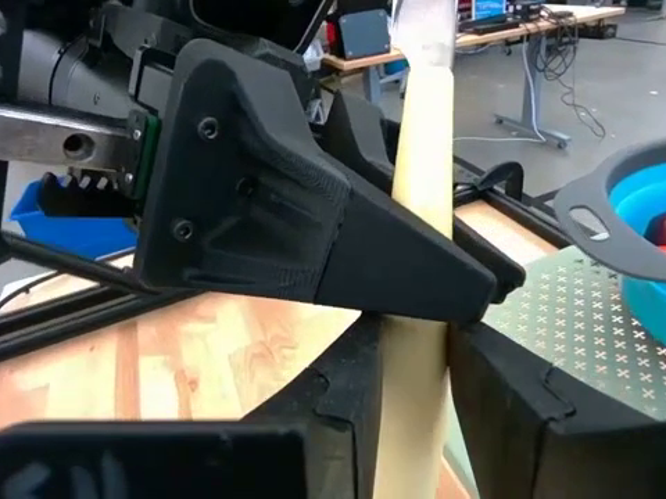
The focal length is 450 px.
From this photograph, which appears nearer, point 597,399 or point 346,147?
point 597,399

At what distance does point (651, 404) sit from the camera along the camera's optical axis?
218 millimetres

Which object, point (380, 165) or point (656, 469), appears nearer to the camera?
point (656, 469)

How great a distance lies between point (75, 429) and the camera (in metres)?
0.036

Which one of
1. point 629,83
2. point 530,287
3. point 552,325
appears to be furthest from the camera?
point 629,83

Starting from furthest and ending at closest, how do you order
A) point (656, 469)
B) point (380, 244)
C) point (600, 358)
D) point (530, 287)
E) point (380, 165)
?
point (530, 287), point (600, 358), point (380, 165), point (380, 244), point (656, 469)

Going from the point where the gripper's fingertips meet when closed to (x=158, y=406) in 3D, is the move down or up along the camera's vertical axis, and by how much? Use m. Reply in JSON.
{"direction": "down", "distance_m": 0.141}

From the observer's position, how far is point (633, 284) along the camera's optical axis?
0.254m

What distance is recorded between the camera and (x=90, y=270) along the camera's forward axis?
546 mm

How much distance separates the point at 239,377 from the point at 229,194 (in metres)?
0.407

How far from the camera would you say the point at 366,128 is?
0.445ft

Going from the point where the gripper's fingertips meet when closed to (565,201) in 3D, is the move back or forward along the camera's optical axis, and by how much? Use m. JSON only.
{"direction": "forward", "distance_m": 0.138}

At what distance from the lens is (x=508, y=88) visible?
389.1 cm

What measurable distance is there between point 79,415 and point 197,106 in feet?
1.580

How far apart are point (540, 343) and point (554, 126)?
3.285 metres

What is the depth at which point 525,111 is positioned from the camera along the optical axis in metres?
3.031

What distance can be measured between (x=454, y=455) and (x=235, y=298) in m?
0.425

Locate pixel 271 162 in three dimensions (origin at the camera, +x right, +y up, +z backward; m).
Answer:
(-0.014, 0.020, -0.107)

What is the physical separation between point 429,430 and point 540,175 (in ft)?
8.941

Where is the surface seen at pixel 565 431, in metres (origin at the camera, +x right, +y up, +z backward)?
(0.028, -0.022, -0.052)

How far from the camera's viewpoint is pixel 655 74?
3618mm

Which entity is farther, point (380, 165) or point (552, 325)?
point (552, 325)

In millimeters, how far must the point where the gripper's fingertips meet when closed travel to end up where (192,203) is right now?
60

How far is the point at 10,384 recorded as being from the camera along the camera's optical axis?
525 mm

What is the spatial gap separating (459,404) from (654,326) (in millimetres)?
216

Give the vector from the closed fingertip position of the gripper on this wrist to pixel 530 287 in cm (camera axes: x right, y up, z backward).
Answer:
(12.0, -0.8, -19.7)

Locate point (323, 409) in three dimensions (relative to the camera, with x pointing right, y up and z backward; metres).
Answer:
(-0.001, -0.022, -0.061)
